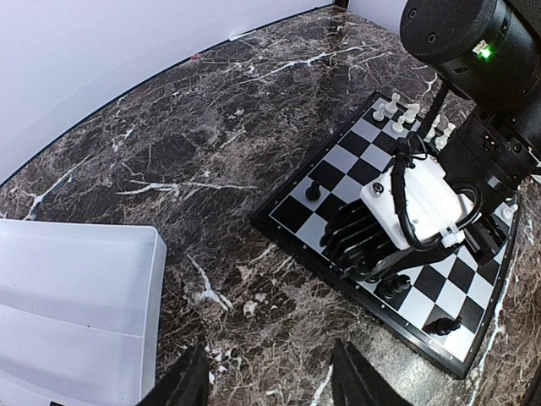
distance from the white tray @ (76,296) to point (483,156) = 37 cm.
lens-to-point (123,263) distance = 27 cm.
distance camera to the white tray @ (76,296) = 26 cm.
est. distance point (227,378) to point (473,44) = 29 cm.
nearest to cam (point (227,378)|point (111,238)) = Point (227,378).
